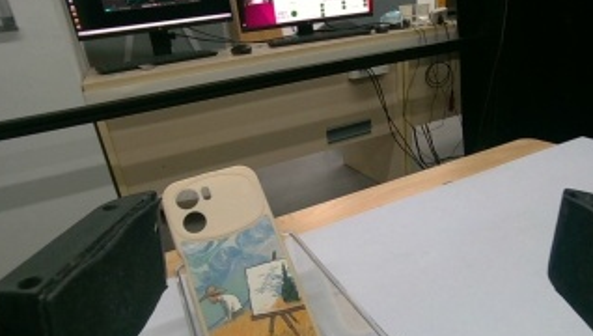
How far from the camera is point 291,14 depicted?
1805 mm

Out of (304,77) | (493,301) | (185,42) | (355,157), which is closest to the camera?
(493,301)

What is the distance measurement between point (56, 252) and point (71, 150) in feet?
4.57

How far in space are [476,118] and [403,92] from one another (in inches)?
13.10

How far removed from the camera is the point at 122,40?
6.396 feet

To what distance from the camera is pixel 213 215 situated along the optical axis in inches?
12.87

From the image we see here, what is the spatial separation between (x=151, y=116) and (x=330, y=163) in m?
1.26

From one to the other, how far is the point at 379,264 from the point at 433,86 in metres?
1.57

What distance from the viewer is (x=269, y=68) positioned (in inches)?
57.20

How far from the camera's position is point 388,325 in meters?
0.33

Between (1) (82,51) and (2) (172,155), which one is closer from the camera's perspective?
(2) (172,155)

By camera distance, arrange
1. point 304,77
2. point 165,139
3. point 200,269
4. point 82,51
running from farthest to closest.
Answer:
point 82,51 > point 165,139 > point 304,77 > point 200,269

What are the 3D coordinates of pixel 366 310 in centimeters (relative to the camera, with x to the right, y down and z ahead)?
(6.1, 12.4, 34.5)

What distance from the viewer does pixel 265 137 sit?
157.5cm

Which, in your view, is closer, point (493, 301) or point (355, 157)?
point (493, 301)

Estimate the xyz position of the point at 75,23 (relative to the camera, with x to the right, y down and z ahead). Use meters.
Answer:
(-0.819, -0.536, 1.544)

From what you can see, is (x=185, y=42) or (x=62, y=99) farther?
(x=185, y=42)

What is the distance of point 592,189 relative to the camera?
0.48 metres

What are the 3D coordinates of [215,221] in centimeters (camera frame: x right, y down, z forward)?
(-6.4, 4.3, 32.5)

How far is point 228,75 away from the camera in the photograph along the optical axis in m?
1.41

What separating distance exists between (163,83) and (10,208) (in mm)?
599

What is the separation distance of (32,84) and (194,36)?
3.064ft

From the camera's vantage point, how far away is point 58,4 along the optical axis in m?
1.25
